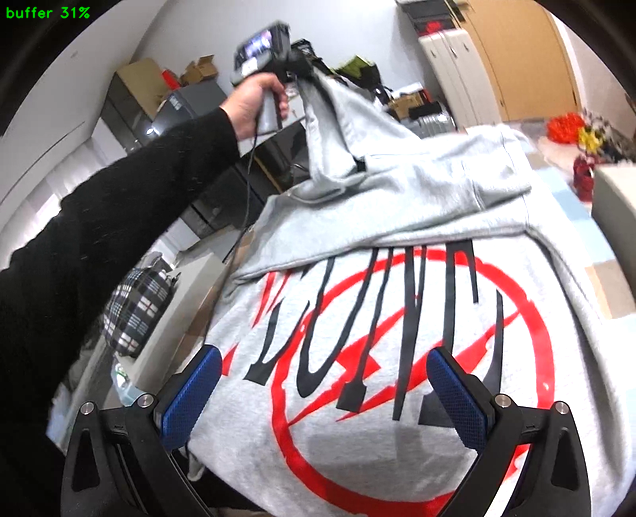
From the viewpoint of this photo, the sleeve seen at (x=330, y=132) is 36 centimeters away.
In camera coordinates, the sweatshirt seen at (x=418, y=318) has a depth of 21 centimeters.
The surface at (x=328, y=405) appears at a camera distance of 19 centimeters.
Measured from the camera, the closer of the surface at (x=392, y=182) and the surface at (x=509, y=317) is the surface at (x=509, y=317).
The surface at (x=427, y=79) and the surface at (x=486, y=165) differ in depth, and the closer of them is the surface at (x=486, y=165).
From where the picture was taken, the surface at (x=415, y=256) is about 25 centimeters away.
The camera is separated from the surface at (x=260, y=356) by 27 centimeters.
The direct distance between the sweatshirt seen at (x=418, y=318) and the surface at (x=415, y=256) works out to 8 centimeters.
